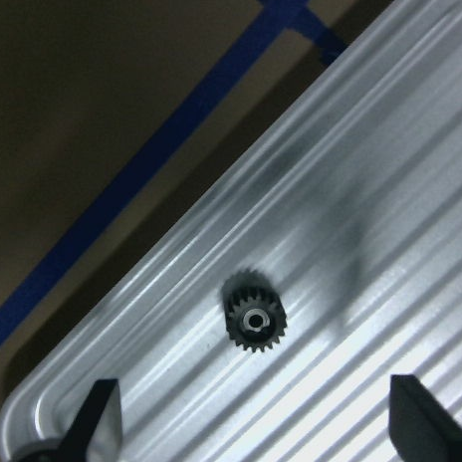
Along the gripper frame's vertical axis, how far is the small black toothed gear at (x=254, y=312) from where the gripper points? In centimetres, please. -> up 2.6 cm
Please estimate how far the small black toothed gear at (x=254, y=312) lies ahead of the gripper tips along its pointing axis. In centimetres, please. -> 0.7 cm
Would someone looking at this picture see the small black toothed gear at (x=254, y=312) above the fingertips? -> yes
